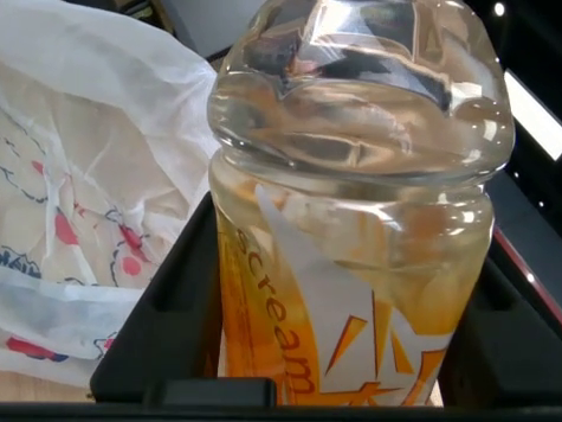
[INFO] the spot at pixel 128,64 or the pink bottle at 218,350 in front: No pink bottle in this image
